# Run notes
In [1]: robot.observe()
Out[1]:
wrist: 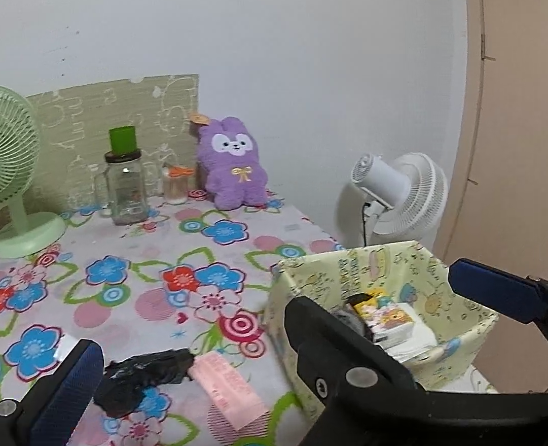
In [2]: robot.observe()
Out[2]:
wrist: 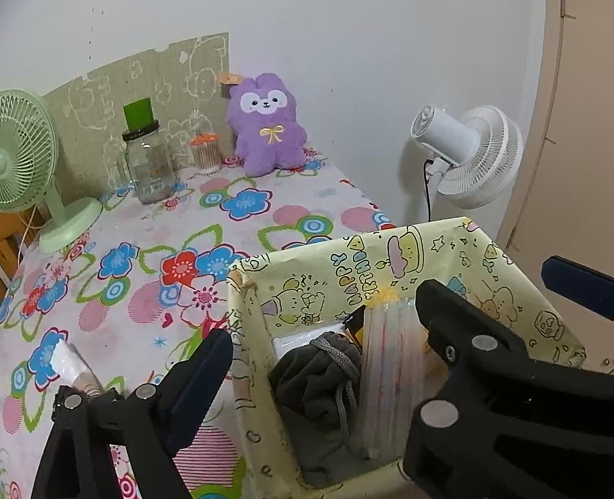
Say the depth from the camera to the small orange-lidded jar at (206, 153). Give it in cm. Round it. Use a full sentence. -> The z-distance from the camera to the small orange-lidded jar at (206, 153) is 52 centimeters.
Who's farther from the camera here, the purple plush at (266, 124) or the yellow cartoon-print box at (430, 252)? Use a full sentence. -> Between the purple plush at (266, 124) and the yellow cartoon-print box at (430, 252), the one lying at greater depth is the purple plush.
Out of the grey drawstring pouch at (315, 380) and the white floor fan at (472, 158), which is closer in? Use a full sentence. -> When the grey drawstring pouch at (315, 380) and the white floor fan at (472, 158) are compared by distance to the camera, the closer is the grey drawstring pouch.
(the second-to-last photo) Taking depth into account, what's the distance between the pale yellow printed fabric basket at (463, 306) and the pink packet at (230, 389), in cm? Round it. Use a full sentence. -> The straight-line distance between the pale yellow printed fabric basket at (463, 306) and the pink packet at (230, 389) is 26 centimeters.
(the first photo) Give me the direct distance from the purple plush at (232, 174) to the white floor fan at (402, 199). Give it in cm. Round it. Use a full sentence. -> Going straight from the purple plush at (232, 174) to the white floor fan at (402, 199) covers 48 centimeters.
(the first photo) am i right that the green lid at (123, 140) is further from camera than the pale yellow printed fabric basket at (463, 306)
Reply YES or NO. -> YES
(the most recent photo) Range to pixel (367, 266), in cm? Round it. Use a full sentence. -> By my estimate, pixel (367, 266) is 21 centimeters from the camera.
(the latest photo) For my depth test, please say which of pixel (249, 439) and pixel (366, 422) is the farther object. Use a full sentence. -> Of pixel (249, 439) and pixel (366, 422), the one with the larger depth is pixel (366, 422).
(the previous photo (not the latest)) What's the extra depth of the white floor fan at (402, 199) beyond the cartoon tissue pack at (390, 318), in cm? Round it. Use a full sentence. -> The distance from the camera to the white floor fan at (402, 199) minus the distance to the cartoon tissue pack at (390, 318) comes out to 52 centimeters.
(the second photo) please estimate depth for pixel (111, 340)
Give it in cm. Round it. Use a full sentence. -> Seen from the camera, pixel (111, 340) lies at a depth of 26 centimeters.
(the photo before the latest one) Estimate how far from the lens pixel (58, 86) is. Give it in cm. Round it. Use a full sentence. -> From where the picture was taken, pixel (58, 86) is about 50 centimeters away.
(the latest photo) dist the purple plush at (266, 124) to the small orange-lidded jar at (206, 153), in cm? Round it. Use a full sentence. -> Measured point to point, the purple plush at (266, 124) and the small orange-lidded jar at (206, 153) are 13 centimeters apart.
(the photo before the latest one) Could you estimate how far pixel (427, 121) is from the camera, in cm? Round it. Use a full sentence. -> The camera is separated from pixel (427, 121) by 103 centimeters.
